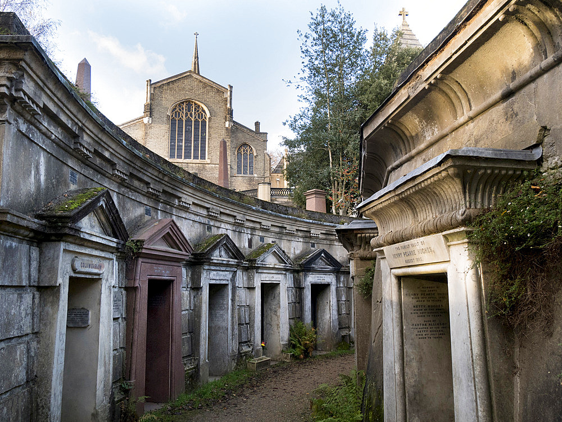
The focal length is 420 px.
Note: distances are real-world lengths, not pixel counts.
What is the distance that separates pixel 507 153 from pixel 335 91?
21.7 metres

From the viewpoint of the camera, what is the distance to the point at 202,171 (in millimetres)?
36312

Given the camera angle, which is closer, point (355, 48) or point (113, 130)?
point (113, 130)

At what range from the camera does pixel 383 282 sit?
5.20 metres

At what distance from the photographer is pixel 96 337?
20.0 feet

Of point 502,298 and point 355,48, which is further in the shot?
point 355,48

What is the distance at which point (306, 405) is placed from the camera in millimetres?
8461

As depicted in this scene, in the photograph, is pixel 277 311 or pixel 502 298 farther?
pixel 277 311

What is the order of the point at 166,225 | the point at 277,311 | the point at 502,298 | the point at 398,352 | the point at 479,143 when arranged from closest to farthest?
the point at 502,298 < the point at 479,143 < the point at 398,352 < the point at 166,225 < the point at 277,311

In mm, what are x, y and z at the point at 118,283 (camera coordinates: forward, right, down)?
(7062, -2738, 1224)

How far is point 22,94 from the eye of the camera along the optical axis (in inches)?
169

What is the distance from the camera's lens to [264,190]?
90.4 feet

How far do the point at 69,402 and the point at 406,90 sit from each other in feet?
20.0

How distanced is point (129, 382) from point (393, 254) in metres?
5.06

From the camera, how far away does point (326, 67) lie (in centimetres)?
2427

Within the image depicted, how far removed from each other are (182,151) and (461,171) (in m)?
35.0

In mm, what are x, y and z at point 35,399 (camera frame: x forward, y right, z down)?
(4734, -2783, 2131)

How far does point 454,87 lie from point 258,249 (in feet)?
31.3

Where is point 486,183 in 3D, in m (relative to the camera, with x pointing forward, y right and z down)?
(3.36, 1.65, -0.22)

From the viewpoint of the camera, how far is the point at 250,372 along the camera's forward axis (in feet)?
37.5

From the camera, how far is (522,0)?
2996 mm

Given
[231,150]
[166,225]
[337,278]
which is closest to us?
[166,225]

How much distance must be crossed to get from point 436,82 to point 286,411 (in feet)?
22.1
